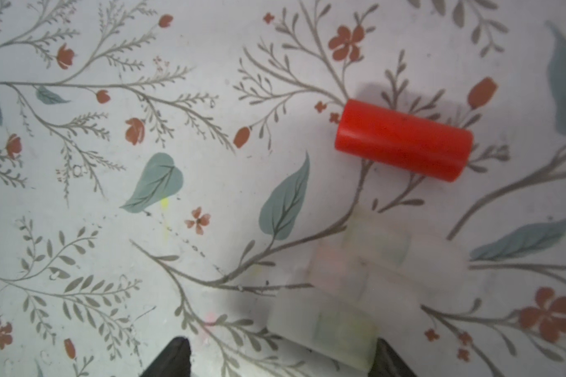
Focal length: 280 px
**What is the forward (approach-axis) distance from the jaw tips to the red cap seen at (403,145)? Tell me briefly.**
0.02 m more.

**Should the hand be moved left or right to match up with the red cap seen at (403,145)? Tell me briefly.**
Right, judging by the image.

**Which way, and how far, should the hand shift sideways to be centered on the table cover seen at (56,234)? Tell me briefly.**
0.11 m to the left or so.

**How far in front of the tool tip does the pale caps seen at (322,328) sit along the approach axis, ignoring sideways offset? Tell me briefly.**
0.01 m more.

**Would a move to the left bring the gripper in line with the pale caps seen at (322,328)?**
No

**Say the depth of the table cover seen at (56,234). Tell me briefly.**
I'd estimate 0.14 m.

